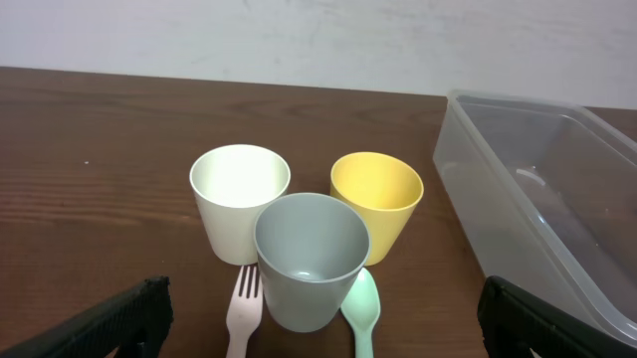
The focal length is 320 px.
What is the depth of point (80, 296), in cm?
24.2
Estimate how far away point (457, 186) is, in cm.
36.7
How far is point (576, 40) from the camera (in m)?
0.59
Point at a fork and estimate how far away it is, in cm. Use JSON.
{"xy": [242, 319], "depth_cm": 24.2}
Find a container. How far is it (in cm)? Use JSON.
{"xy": [533, 160], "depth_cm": 45.0}
